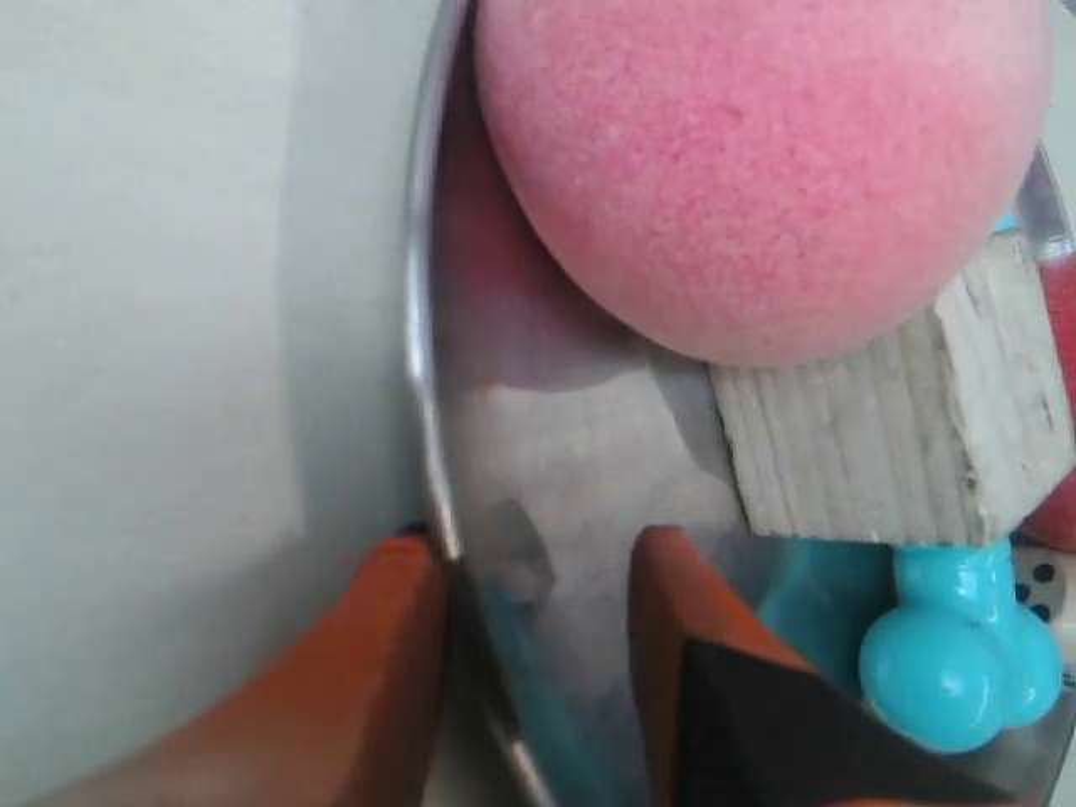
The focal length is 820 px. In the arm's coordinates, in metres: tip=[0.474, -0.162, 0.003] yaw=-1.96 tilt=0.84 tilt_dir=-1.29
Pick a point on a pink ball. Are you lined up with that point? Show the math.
Pink ball: at (757, 168)
Where the gripper would land, going straight down: (544, 586)
Offset right in the image ≈ -0.003 m
Offset up in the image ≈ 0.050 m
Image right, in the arm's axes = (cos(yaw), sin(yaw)) = (cos(-1.96), sin(-1.96)) = (-0.379, -0.925)
Image up, in the arm's axes = (-sin(yaw), cos(yaw)) = (0.925, -0.379)
Move = offset right × image right + offset up × image up = -0.003 × (-0.379, -0.925) + 0.050 × (0.925, -0.379) = (0.047, -0.016) m
Goal = tip + move = (0.474, -0.162) + (0.047, -0.016) = (0.521, -0.178) m
Length of the move = √(0.047² + (-0.016)²) = 0.050 m
Lined up (within 0.02 m)? 0.050 ≥ 0.02, so no
